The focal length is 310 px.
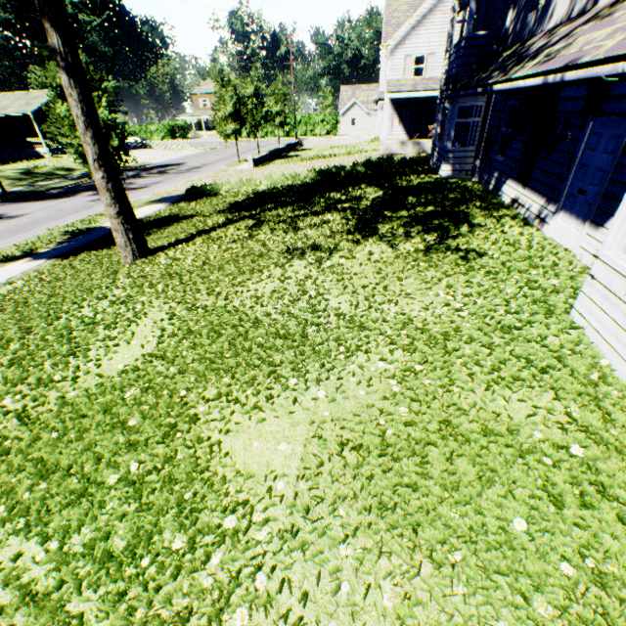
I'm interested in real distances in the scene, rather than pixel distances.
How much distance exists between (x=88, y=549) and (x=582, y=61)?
7844 millimetres

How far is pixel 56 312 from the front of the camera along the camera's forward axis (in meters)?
7.07

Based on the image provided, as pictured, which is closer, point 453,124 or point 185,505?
point 185,505

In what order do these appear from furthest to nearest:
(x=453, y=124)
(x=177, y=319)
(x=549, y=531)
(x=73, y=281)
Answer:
(x=453, y=124)
(x=73, y=281)
(x=177, y=319)
(x=549, y=531)

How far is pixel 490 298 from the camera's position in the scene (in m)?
5.02

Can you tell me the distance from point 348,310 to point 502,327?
7.29 feet

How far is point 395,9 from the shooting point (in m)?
26.8

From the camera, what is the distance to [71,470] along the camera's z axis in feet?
11.2

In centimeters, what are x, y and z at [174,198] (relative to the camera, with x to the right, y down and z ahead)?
(-813, -675, 1838)

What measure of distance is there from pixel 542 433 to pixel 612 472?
524 millimetres

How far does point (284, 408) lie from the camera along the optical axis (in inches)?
145

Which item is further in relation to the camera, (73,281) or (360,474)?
(73,281)

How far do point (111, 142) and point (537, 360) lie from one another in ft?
57.3

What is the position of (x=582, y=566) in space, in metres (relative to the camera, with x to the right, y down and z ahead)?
(1.80, 1.69, 2.09)

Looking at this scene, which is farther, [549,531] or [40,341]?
[40,341]

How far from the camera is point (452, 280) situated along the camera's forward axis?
225 inches

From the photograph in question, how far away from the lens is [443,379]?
12.3 ft

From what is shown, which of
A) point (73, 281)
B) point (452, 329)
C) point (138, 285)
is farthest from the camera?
point (73, 281)

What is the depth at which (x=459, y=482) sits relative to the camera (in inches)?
106

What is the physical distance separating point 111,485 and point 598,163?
872 centimetres

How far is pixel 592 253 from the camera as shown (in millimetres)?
5547

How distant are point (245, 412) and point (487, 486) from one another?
2.53 meters

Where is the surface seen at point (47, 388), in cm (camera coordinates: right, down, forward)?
(-403, 115, 475)
